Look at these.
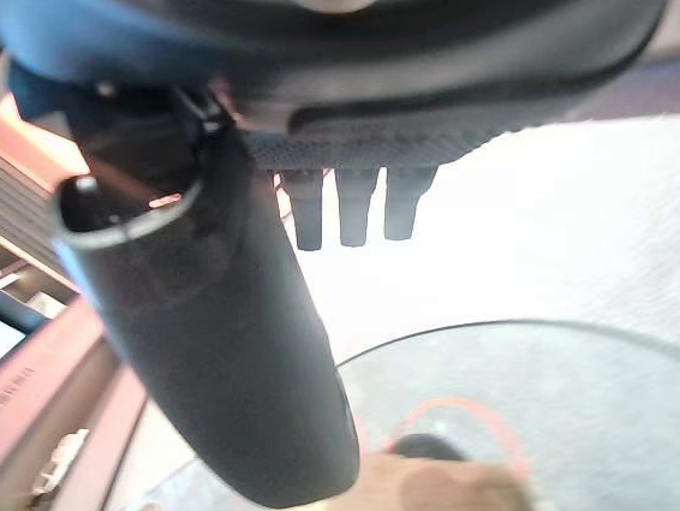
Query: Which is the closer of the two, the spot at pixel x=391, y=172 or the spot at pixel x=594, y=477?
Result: the spot at pixel x=391, y=172
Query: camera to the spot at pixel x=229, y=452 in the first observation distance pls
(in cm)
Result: 7.1 centimeters
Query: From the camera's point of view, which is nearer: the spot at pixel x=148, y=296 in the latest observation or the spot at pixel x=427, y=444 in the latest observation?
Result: the spot at pixel x=148, y=296 in the latest observation
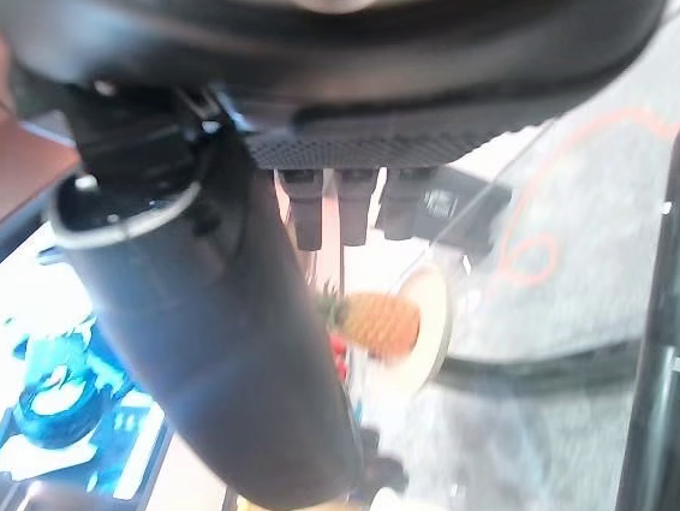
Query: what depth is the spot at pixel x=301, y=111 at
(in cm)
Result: 5.3 centimeters
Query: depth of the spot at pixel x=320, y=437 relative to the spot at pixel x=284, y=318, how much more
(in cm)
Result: 2.4 centimeters
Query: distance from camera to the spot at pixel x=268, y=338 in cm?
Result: 6.9 centimeters
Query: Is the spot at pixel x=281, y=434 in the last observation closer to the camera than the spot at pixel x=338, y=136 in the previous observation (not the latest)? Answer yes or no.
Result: no
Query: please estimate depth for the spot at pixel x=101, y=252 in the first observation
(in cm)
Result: 4.9 centimeters
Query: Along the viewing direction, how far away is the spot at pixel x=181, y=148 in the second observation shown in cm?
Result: 5.1 centimeters
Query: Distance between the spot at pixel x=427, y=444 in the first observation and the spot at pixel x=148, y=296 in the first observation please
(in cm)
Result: 24.4 centimeters
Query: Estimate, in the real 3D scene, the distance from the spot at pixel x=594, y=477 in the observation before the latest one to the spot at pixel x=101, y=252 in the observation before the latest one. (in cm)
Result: 21.1 centimeters
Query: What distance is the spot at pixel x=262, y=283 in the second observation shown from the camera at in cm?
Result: 6.4 centimeters
